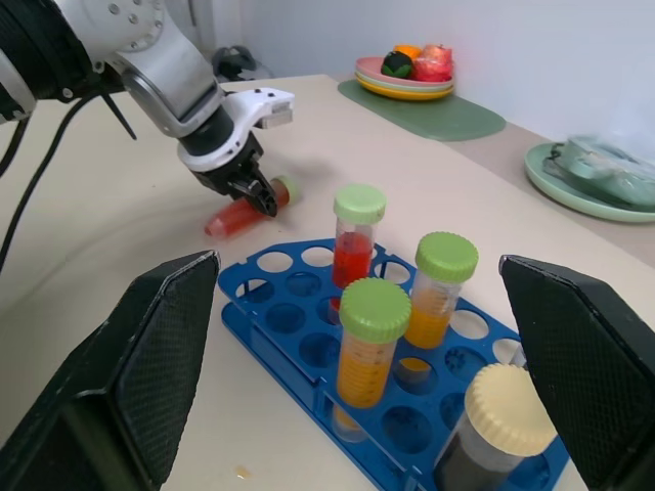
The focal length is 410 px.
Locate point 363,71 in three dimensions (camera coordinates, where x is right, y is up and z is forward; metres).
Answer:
(0.072, 0.335, 0.778)

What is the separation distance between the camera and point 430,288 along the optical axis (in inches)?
9.43

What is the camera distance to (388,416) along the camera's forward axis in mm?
234

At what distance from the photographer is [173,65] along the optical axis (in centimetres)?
28.5

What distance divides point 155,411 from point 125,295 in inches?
0.79

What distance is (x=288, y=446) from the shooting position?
25.8 cm

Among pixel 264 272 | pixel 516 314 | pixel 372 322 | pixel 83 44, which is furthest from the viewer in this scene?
pixel 264 272

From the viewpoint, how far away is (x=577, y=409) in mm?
71

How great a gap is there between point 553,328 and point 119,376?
0.248 feet

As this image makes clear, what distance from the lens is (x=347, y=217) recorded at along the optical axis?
0.266m

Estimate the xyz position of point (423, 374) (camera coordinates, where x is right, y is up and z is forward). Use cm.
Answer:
(6.2, -8.3, 26.1)

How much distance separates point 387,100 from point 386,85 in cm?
3.7

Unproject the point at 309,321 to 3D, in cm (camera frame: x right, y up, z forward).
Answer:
(-1.1, -5.2, 27.9)

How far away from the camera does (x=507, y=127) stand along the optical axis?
2.334ft

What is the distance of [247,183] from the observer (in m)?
0.377

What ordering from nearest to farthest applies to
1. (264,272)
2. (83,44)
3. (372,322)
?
(372,322), (83,44), (264,272)

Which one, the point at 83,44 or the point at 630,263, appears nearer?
the point at 83,44

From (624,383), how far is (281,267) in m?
0.334

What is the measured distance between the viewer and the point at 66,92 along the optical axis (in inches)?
10.04

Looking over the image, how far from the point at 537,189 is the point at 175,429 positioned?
0.579 m

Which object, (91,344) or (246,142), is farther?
(246,142)

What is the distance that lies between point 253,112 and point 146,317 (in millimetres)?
322

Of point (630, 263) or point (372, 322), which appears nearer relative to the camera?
point (372, 322)
